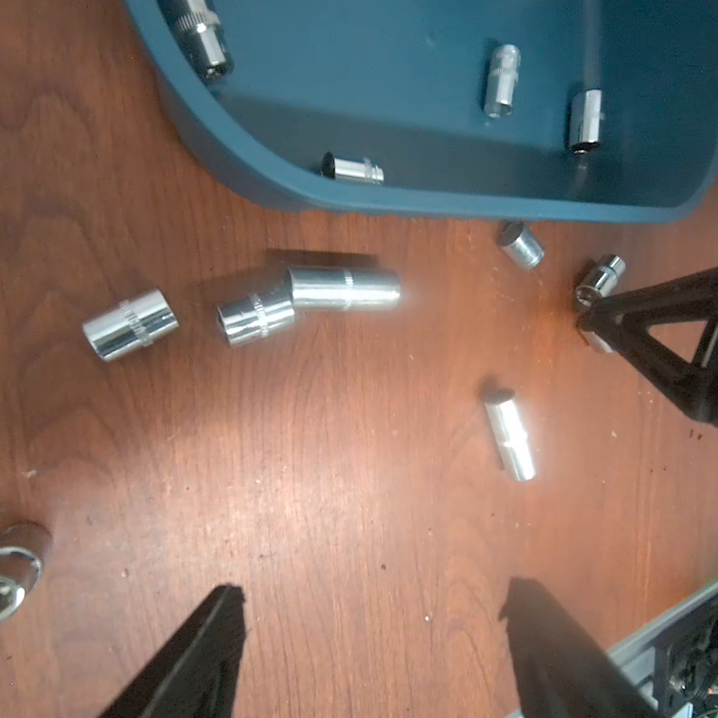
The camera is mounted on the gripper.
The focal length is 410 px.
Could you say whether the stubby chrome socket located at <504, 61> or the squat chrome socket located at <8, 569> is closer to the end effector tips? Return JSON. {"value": "squat chrome socket"}
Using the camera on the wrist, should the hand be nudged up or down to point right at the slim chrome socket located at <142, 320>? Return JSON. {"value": "up"}
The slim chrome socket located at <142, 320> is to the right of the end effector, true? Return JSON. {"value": false}
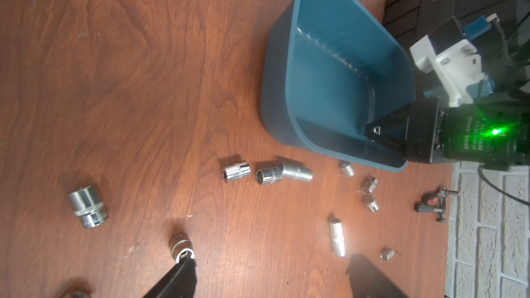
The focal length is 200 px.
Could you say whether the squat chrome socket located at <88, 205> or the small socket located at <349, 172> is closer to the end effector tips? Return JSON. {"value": "squat chrome socket"}
